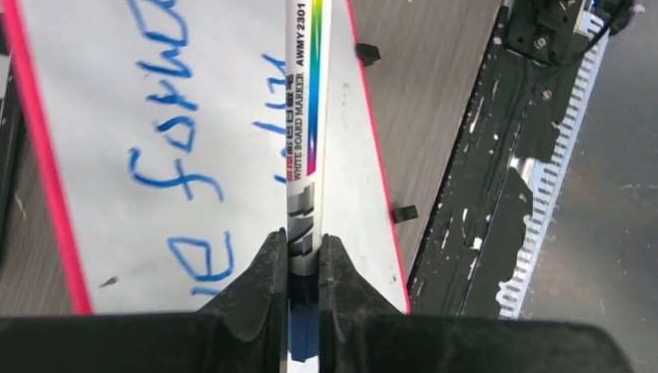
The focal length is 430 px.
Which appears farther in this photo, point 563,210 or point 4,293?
point 563,210

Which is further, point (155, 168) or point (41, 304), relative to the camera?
point (41, 304)

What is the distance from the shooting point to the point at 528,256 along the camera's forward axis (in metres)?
0.476

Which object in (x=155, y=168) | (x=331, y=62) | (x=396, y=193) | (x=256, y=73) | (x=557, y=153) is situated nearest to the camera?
(x=155, y=168)

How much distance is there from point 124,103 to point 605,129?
19.74 inches

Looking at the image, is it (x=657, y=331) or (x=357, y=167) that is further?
(x=657, y=331)

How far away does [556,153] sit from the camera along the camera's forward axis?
0.482 meters

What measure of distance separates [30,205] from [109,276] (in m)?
0.265

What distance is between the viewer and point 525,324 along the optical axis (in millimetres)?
35

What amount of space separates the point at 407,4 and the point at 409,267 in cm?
27.0

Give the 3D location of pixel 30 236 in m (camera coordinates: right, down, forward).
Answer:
(-0.271, 0.045, 0.377)

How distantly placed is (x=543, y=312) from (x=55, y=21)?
1.664 ft

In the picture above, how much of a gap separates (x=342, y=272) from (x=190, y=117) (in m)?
0.159

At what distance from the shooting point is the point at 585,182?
1.607 ft

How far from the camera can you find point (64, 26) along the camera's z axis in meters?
0.177

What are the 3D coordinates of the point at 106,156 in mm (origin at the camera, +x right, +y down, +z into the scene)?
(-98, -13, 186)

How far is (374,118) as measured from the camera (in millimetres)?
415

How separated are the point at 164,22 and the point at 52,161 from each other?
0.319 feet

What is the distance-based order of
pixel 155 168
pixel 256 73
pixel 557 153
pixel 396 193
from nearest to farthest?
pixel 155 168 < pixel 256 73 < pixel 396 193 < pixel 557 153

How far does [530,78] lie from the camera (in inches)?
18.66

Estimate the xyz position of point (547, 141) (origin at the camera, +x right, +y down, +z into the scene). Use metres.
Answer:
(0.236, -0.048, 0.479)

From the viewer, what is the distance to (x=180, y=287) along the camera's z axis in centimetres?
20.9

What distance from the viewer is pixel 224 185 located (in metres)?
0.243
